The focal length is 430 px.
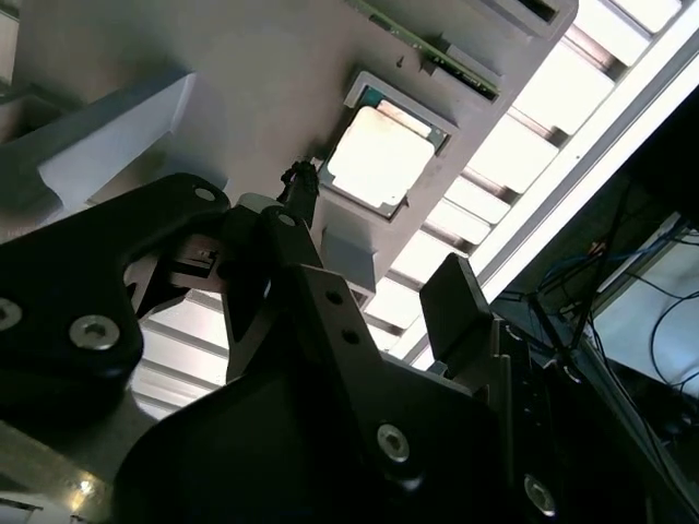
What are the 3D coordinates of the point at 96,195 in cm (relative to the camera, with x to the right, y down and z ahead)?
(-14.3, -3.6, 24.3)

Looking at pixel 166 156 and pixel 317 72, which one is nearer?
pixel 317 72

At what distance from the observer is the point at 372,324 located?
307 millimetres

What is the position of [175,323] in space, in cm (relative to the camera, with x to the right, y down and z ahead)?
(-12.0, 4.5, 30.1)

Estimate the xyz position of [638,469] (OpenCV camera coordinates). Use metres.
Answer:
(0.060, 0.044, 0.089)

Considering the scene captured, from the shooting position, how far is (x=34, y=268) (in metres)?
0.07

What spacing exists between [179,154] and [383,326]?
0.571 ft

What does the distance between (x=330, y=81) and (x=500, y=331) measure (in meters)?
0.15

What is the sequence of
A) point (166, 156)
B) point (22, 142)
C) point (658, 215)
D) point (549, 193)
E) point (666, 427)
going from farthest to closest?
point (666, 427) > point (658, 215) > point (549, 193) > point (166, 156) > point (22, 142)

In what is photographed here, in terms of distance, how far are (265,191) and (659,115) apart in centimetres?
21.3

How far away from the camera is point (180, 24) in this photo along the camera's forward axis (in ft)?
0.64

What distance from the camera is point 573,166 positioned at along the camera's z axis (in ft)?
0.79

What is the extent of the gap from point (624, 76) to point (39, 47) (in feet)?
0.93

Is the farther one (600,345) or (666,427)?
(666,427)

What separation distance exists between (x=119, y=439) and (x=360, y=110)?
0.570 feet

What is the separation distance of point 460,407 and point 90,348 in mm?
68

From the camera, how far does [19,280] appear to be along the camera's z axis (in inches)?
2.60

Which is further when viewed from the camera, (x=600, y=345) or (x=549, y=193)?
(x=600, y=345)

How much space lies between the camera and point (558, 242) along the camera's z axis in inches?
49.73

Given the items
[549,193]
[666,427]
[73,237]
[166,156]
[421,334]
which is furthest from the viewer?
[666,427]

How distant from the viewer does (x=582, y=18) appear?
199mm

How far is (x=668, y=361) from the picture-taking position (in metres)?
1.32

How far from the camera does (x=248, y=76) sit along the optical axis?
20.8 centimetres
